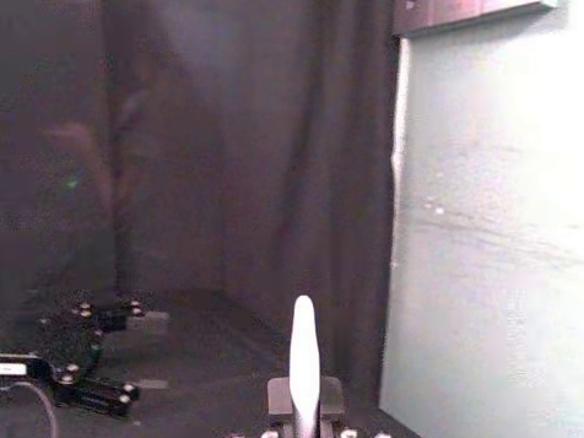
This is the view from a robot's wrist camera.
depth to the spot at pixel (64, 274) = 0.79 meters
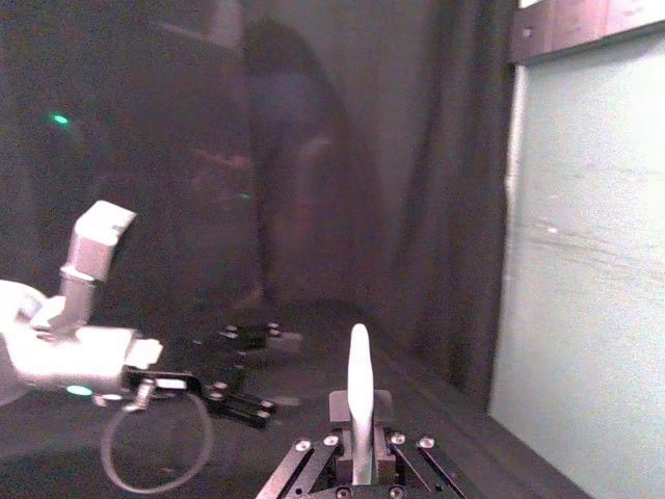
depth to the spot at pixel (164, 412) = 0.49 meters
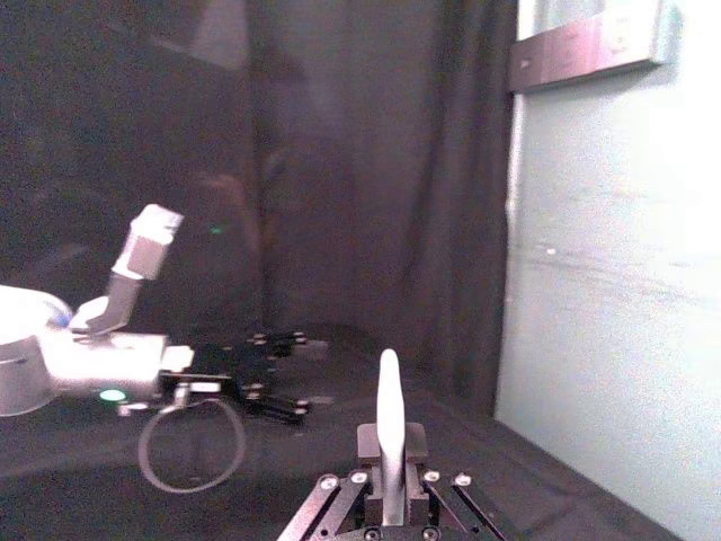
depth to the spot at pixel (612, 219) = 0.73 meters
